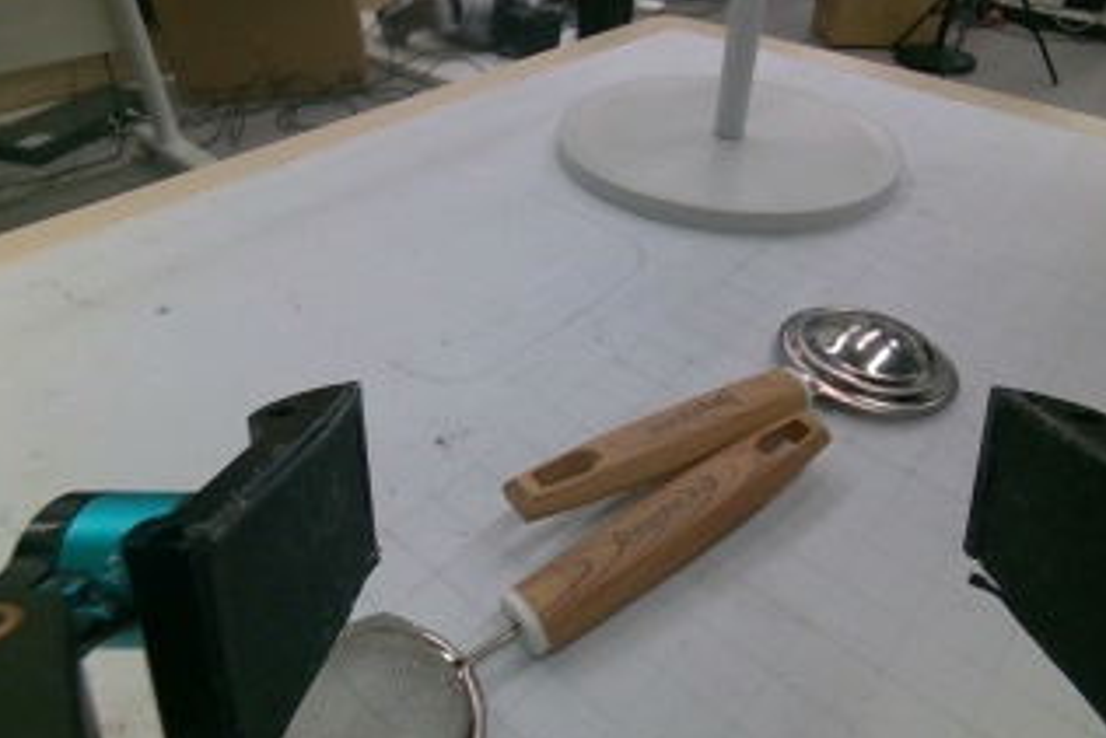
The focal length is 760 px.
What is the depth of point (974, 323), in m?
0.342
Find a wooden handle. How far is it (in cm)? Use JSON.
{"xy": [694, 428], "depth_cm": 25.3}
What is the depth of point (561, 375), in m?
0.305
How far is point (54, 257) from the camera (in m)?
0.364
